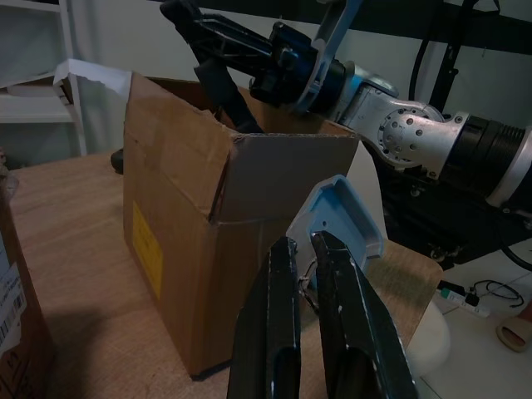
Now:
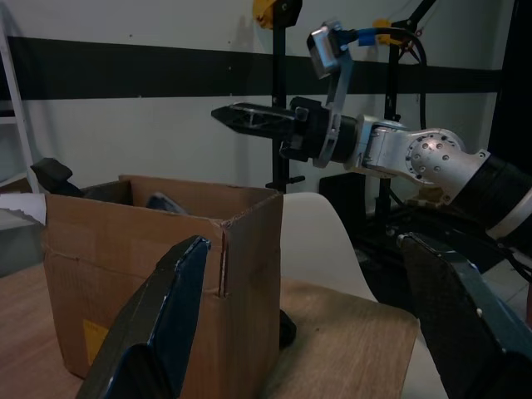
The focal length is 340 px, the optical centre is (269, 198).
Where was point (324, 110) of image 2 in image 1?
moved
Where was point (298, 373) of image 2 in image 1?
hidden
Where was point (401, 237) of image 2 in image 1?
on the gripper
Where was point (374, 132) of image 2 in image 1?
moved
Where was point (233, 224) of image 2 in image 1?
moved
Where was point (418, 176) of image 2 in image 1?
moved
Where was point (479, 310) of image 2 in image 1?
on the gripper
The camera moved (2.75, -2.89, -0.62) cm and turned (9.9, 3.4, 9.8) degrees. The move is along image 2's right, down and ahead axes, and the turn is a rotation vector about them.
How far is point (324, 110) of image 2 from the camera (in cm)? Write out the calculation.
In image 1: it moved, so can't triangulate
Depth ≈ 33.1 cm
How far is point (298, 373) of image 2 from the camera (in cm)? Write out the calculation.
In image 1: hidden, so can't triangulate
Depth ≈ 37.4 cm
